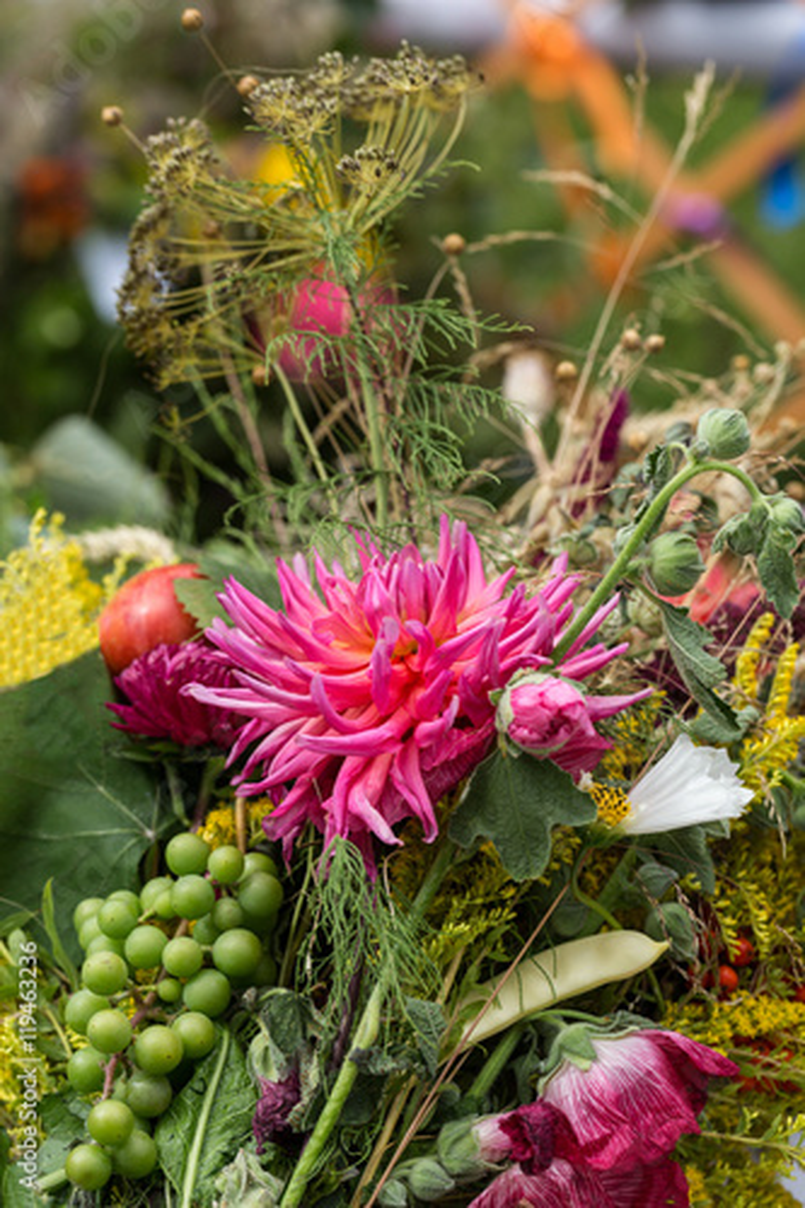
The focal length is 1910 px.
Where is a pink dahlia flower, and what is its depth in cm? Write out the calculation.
Position in the image: (380, 682)
Opposite edges: (230, 759), (574, 581)
Size in pixels = √((574 − 230)² + (759 − 581)²) = 387 px
True size ≈ 11.3 cm
Depth = focal length × true size ÷ size in pixels = 1910 × 11.3 ÷ 387 = 55.8 cm
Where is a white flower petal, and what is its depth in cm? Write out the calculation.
Position in the image: (687, 791)
Opposite edges: (622, 825), (736, 771)
Size in pixels = √((736 − 622)² + (825 − 771)²) = 126 px
True size ≈ 3.8 cm
Depth = focal length × true size ÷ size in pixels = 1910 × 3.8 ÷ 126 = 57.6 cm
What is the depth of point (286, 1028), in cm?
57.5
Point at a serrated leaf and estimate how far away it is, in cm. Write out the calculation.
Position in the image: (520, 810)
Opposite edges: (450, 822), (591, 798)
Size in pixels = √((591 − 450)² + (822 − 798)²) = 143 px
True size ≈ 4.1 cm
Depth = focal length × true size ÷ size in pixels = 1910 × 4.1 ÷ 143 = 54.8 cm
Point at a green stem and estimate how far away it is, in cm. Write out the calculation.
Position in the image: (641, 537)
Opposite edges: (554, 665), (721, 462)
Size in pixels = √((721 − 554)² + (665 − 462)²) = 263 px
True size ≈ 7.5 cm
Depth = focal length × true size ÷ size in pixels = 1910 × 7.5 ÷ 263 = 54.5 cm
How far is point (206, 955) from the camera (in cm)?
62.1
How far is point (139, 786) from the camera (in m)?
0.691
